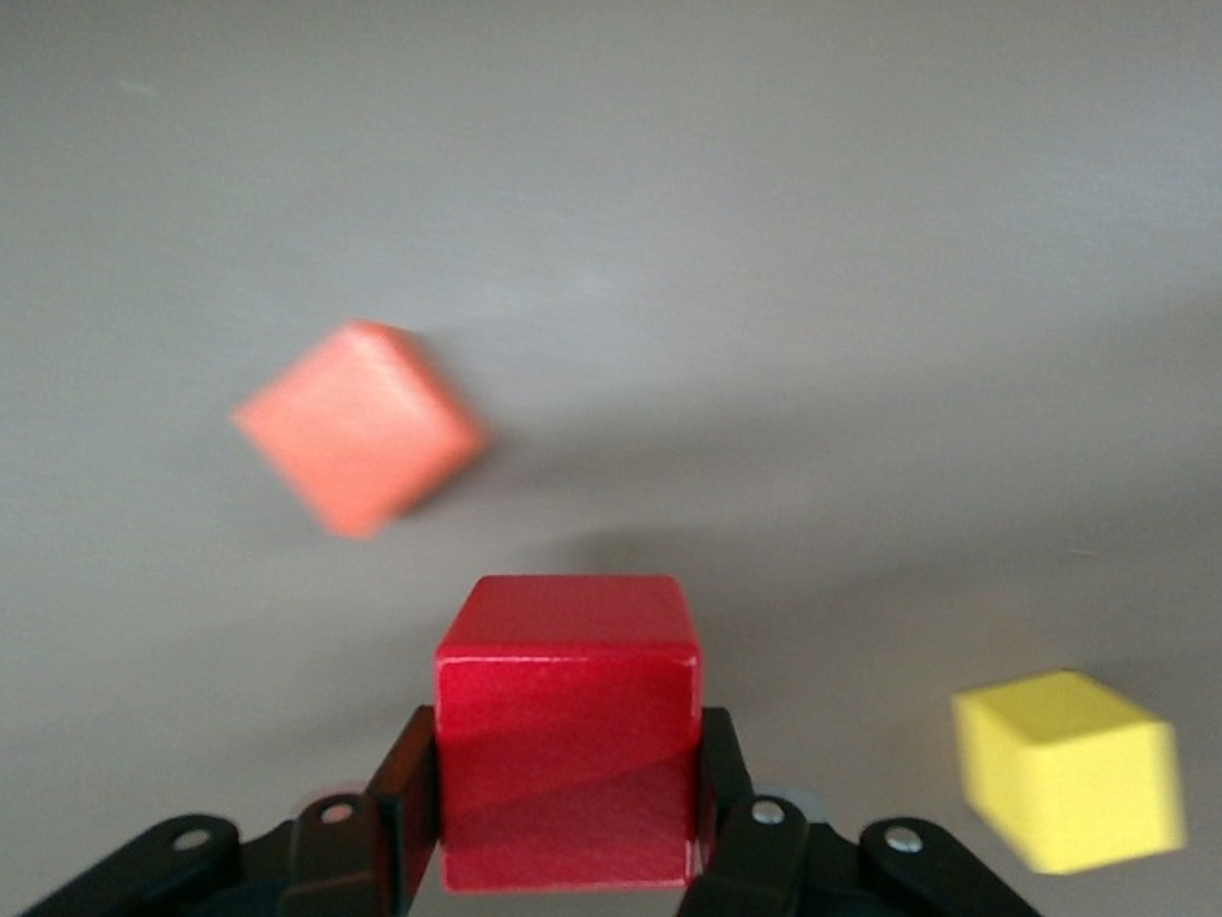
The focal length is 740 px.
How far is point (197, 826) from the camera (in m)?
0.107
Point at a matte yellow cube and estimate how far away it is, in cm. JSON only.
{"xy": [1072, 772], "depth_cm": 26.3}
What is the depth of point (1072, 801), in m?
0.264
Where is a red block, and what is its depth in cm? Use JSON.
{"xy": [566, 673], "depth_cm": 14.1}
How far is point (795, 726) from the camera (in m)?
0.300
